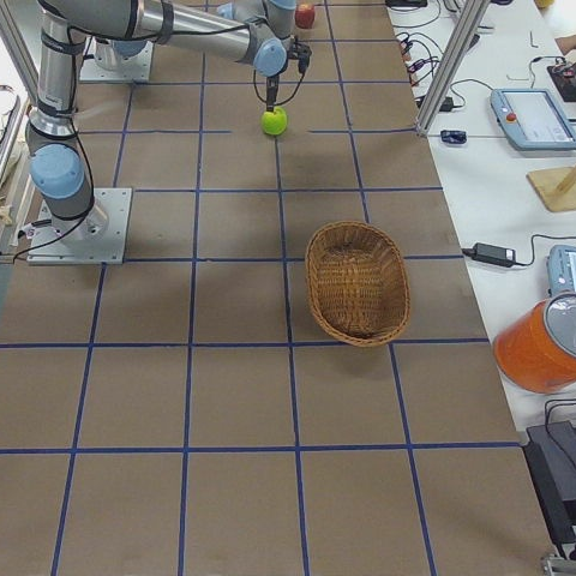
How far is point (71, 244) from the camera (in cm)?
118.3
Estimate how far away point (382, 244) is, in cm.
113.5
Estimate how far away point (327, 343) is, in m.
1.061
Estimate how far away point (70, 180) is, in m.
1.027
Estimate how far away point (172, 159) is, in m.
1.363
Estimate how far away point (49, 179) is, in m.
1.017
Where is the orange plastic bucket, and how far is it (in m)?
(547, 346), 0.936 m
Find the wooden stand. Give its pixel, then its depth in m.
(559, 189), 1.371 m
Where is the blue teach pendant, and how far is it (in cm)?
(529, 119), 151.8 cm
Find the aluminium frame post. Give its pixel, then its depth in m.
(468, 25), 1.101 m
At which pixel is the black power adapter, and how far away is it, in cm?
(502, 255), 124.7 cm
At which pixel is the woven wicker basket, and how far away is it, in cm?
(358, 280), 112.7 cm
